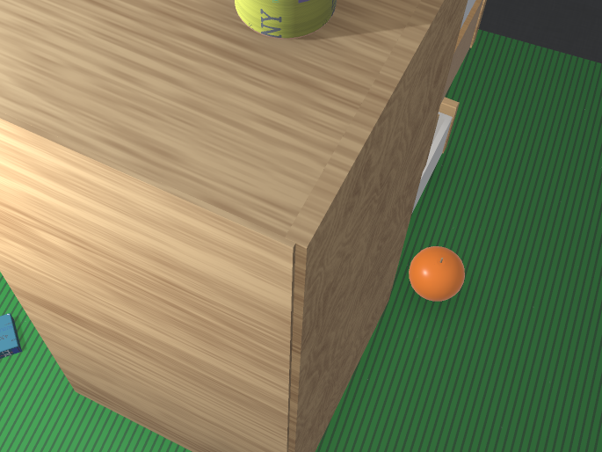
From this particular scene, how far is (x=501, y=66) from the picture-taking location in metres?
1.366

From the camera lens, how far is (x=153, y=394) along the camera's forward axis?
0.908 meters

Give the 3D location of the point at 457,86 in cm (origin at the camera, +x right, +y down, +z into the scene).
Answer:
(24.0, -21.4, 134.4)

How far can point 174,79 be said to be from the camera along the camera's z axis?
0.538m

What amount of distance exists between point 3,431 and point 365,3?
752 millimetres

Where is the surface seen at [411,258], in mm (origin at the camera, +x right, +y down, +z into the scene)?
(152, 45, 1193)

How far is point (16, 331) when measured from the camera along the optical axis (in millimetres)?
1121

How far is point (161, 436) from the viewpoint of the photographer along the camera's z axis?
1062 mm

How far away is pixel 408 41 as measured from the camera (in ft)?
1.825

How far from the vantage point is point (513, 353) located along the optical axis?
1.128 meters

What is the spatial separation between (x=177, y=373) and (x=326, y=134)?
36.2 cm

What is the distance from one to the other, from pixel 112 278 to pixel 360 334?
1.299 ft

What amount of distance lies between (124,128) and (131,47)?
6.3cm

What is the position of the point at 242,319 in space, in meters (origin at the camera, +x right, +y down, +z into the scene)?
(-0.041, 0.066, 0.607)

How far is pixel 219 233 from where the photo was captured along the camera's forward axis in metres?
0.510

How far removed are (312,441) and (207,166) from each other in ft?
1.796

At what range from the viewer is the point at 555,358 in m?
1.126

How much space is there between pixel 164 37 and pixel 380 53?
13.7 cm
